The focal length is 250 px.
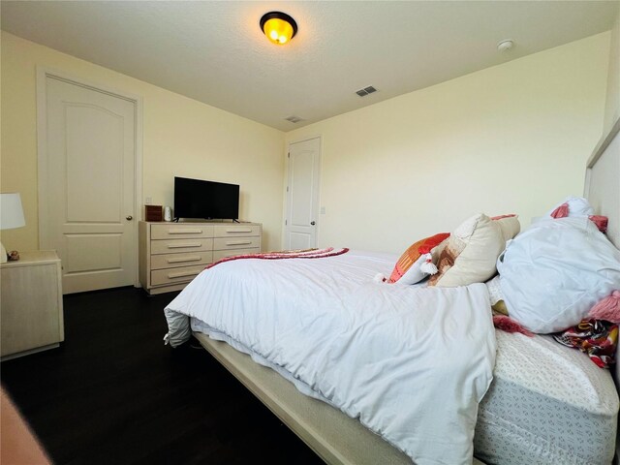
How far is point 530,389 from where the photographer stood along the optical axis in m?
0.62

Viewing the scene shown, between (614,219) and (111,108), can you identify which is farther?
(111,108)

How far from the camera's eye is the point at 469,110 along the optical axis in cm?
262

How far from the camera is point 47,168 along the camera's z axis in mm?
2568

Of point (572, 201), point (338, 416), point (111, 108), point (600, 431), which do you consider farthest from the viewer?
point (111, 108)

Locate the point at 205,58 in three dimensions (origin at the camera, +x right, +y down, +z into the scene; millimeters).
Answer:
(-1062, -1774, 2506)

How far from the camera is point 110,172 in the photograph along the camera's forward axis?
2949 millimetres

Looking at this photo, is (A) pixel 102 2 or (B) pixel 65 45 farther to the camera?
(B) pixel 65 45

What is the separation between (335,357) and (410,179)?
8.90 feet

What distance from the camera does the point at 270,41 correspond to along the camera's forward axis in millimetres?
2211

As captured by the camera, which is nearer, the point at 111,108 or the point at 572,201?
the point at 572,201

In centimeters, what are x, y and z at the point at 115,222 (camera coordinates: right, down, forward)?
(-239, -13, 303)

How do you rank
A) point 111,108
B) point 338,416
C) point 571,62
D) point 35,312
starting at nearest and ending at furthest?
point 338,416 < point 35,312 < point 571,62 < point 111,108

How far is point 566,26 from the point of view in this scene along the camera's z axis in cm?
193

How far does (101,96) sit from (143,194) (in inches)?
45.4

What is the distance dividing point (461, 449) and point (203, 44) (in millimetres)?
3162

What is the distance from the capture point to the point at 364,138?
349 centimetres

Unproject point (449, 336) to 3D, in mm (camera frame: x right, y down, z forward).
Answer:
(426, 317, 748)

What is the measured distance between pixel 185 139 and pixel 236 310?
3033mm

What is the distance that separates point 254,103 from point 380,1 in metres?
2.11

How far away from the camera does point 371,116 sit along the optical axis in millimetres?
3400

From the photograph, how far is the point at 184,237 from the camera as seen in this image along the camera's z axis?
10.1 ft

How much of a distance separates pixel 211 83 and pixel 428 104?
2.61m
